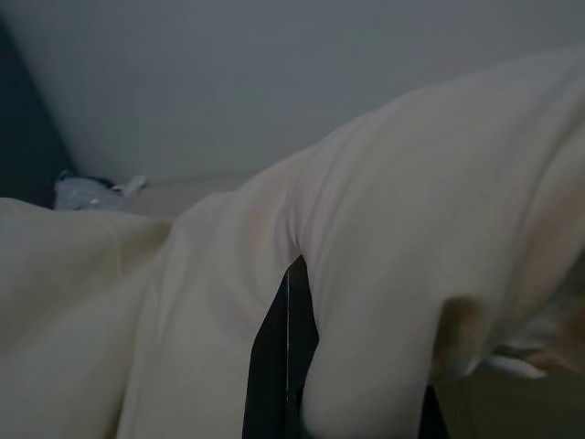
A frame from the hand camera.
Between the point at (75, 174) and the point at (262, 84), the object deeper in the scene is the point at (75, 174).
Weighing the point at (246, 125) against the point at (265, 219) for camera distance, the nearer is the point at (265, 219).
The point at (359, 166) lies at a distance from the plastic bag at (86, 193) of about 96.9 cm.
